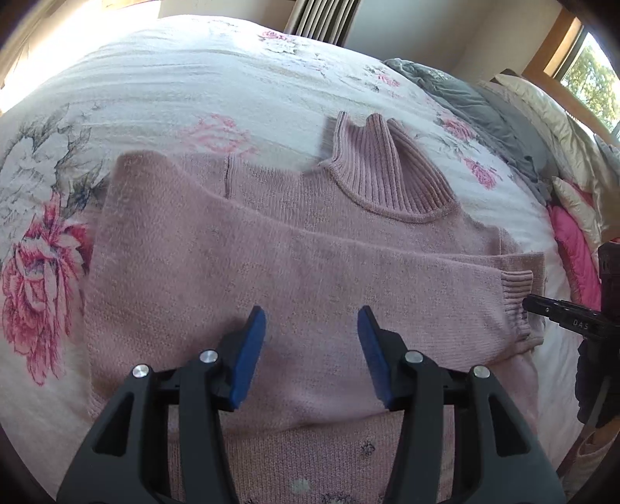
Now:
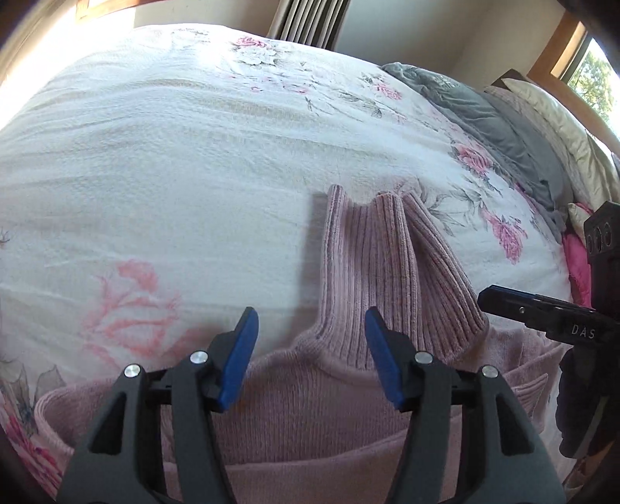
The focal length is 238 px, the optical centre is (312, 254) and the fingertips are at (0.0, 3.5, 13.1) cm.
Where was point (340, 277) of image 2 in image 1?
[346, 149]
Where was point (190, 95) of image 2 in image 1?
[241, 60]
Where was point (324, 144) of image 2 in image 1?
[335, 95]
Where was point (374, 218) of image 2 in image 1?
[367, 130]
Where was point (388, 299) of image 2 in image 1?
[378, 168]
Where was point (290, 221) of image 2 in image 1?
[313, 123]
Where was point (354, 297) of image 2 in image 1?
[355, 161]
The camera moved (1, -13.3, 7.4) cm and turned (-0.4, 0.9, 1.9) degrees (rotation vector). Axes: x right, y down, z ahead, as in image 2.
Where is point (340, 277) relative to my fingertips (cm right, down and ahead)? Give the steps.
Match in image 1: (346, 149)
Lens distortion: too large to triangulate
Estimated depth ~ 16.4 cm
Right of the camera = (x - centre x) * depth / focal length = (340 - 312) * 16.4 / 238 = 1.9 cm
Down from the camera = (y - centre y) * depth / focal length = (277 - 254) * 16.4 / 238 = 1.6 cm
Offset = (right, down, depth) - fingertips = (1.9, 1.6, 16.4) - (0.0, 3.5, 13.1) = (1.9, -1.9, 3.3) cm
Between the fingers? no
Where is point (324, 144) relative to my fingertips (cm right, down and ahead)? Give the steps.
Match in image 1: (335, 95)
Lens distortion: too large to triangulate
Estimated depth ~ 23.6 cm
Right of the camera ~ 1.4 cm
Down from the camera ~ -11.8 cm
Offset = (right, down, depth) - fingertips = (1.4, -11.8, 23.6) - (0.0, 3.5, 13.1) = (1.4, -15.3, 10.5) cm
Between the fingers? no
